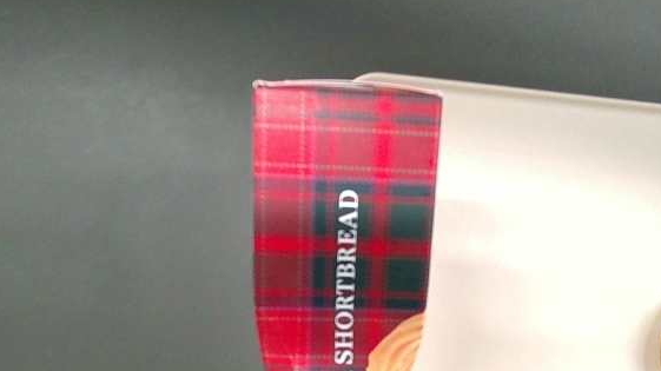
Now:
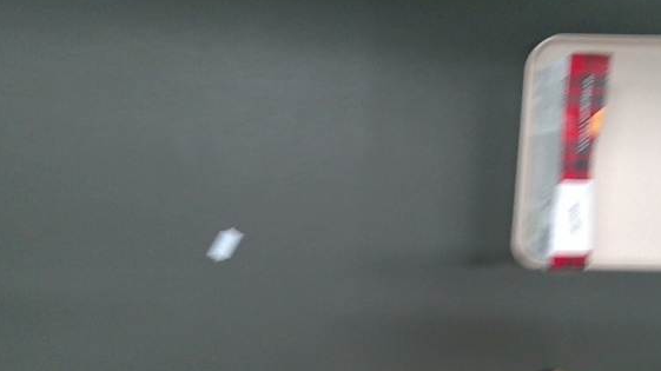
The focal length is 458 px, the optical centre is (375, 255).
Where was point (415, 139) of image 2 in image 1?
[175, 206]
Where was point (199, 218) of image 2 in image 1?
out of view
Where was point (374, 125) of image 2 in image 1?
[109, 182]
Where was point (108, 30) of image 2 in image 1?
out of view
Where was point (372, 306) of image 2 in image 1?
out of view
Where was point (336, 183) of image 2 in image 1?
[50, 266]
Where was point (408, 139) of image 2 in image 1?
[164, 205]
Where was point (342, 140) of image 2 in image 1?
[57, 202]
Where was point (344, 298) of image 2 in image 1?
out of view
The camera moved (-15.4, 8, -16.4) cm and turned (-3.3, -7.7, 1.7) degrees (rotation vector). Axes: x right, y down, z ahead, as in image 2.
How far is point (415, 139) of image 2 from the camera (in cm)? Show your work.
Match in image 1: (175, 206)
Lens distortion: small
Without the rotation = (175, 206) rotated by (3.3, 7.7, -1.7) degrees = (242, 187)
Disparity in x = 242 - 415 = -173 px
Pixels from centre = 242 - 375 = -133 px
Depth = (focal length * move right - pixels from centre * move ahead) / disparity = (458 * (-15.4) - (-133) * (-16.4)) / (-173) = (-7053.2 - 2181.2) / (-173) = -9234.4 / (-173) = 53.4 cm
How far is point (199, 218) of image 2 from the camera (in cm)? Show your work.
Match in image 1: out of view, so can't triangulate
Estimated depth ≈ 55.2 cm
